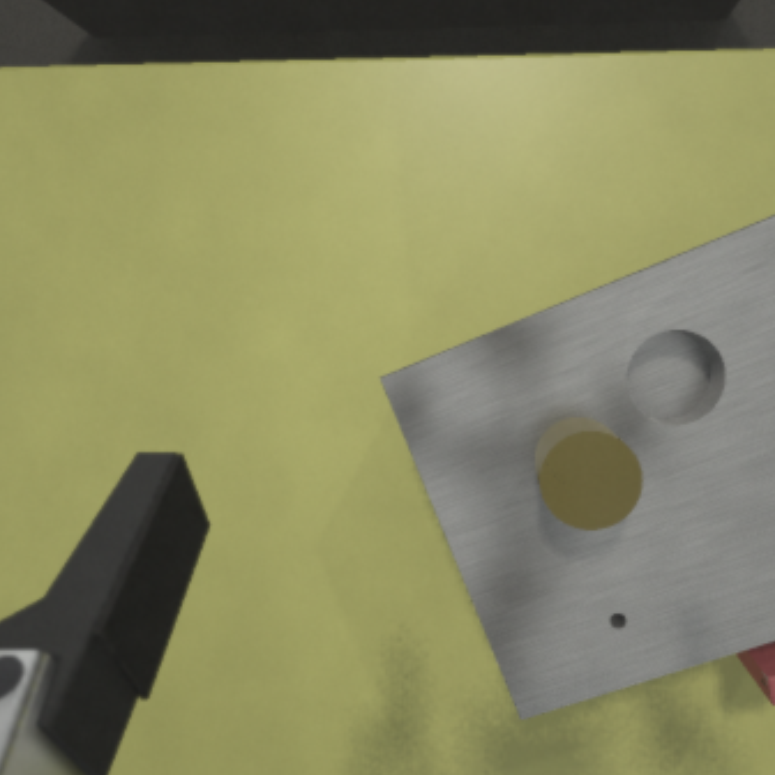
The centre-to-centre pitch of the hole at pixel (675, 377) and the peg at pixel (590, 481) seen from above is 38 mm.
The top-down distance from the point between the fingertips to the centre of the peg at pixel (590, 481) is 27 mm.
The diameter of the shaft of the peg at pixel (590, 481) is 27 mm.
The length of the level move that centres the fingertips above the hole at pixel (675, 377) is 51 mm.
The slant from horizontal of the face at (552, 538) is 0 deg.
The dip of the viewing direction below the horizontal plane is 78 deg.
